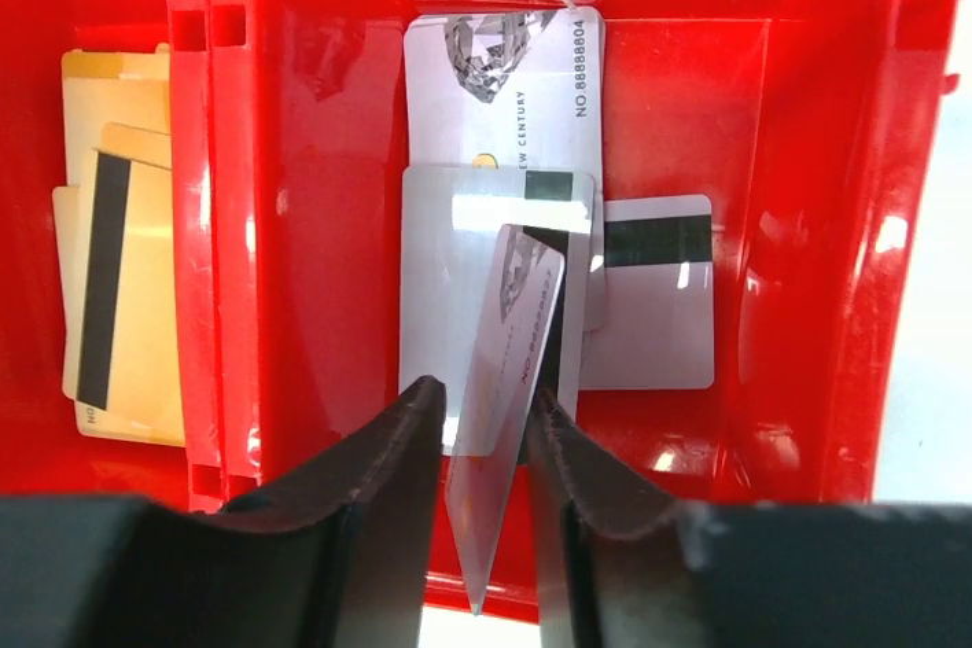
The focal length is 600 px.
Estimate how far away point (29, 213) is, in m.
0.188
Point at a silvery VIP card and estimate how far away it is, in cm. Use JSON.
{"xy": [503, 70], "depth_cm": 15.8}
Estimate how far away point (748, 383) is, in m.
0.147
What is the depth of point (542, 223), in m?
0.157
